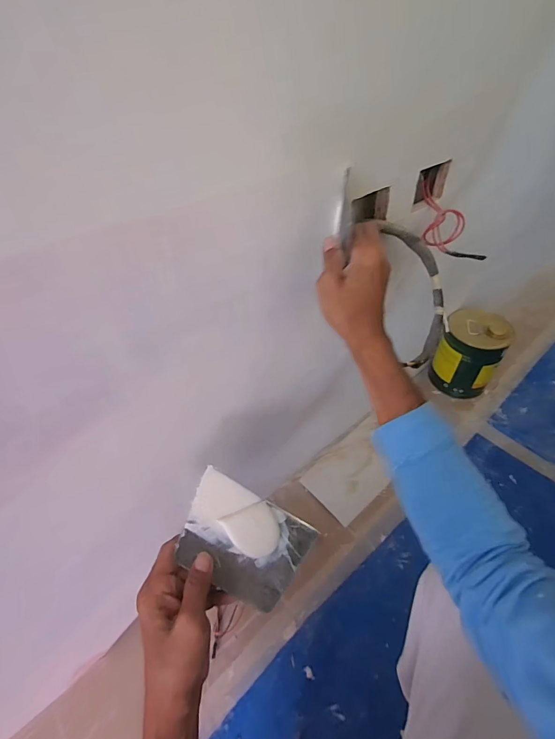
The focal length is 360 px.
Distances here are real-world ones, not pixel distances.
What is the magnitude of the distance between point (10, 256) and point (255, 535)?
38.6cm

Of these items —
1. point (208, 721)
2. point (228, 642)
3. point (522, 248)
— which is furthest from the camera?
point (522, 248)

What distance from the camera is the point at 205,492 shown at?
1.309ft

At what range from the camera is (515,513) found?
2.738 ft

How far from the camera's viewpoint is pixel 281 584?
1.277 feet

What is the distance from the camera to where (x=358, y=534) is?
2.652 ft

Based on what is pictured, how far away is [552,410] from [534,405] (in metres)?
0.05

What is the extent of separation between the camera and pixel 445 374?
3.445 ft

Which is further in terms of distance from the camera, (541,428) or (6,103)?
(541,428)

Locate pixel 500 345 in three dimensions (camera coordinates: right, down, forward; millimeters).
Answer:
(587, -63, 957)

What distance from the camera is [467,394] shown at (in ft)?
3.46

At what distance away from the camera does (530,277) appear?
1.51 meters

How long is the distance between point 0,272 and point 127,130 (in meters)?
0.20

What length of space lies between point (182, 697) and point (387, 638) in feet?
1.74

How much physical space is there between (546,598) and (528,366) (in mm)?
1065

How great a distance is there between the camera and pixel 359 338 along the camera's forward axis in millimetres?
363

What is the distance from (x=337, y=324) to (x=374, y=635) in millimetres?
653

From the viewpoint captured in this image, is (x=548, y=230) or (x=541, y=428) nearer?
(x=541, y=428)

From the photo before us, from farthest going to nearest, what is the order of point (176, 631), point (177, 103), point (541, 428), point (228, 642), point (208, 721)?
point (541, 428)
point (228, 642)
point (208, 721)
point (177, 103)
point (176, 631)

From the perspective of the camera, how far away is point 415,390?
0.37 m

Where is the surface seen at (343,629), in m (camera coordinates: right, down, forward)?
(0.127, 0.499, 0.698)

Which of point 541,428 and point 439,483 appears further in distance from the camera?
point 541,428

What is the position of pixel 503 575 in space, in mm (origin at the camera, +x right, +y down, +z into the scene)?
(182, 166, 294)
